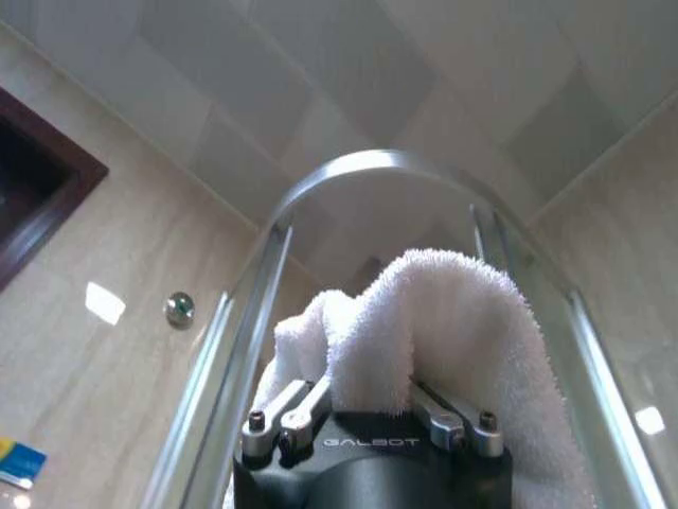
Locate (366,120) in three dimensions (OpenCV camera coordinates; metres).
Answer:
(0.083, -0.381, 1.264)

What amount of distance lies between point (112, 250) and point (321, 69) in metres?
0.838

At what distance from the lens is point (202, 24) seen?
1.156 metres

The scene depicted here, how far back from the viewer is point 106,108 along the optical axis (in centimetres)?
134.9

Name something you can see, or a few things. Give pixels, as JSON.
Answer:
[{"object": "towel", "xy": [445, 318]}]

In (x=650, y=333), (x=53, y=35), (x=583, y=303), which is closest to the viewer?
(x=650, y=333)

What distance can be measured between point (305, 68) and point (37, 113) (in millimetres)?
925

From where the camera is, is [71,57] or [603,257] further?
[71,57]

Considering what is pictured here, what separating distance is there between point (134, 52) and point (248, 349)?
0.997 meters

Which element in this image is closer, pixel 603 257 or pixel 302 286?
pixel 603 257

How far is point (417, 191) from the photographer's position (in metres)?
1.363

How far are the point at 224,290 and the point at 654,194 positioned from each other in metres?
1.449

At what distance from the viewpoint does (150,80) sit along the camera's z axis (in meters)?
1.272

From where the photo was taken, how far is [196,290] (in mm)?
1265

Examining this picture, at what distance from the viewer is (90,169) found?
1.199 meters

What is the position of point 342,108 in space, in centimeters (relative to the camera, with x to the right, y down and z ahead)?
(-0.2, -41.0, 125.2)

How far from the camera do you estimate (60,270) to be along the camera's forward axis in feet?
3.339

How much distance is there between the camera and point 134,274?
114.8 centimetres
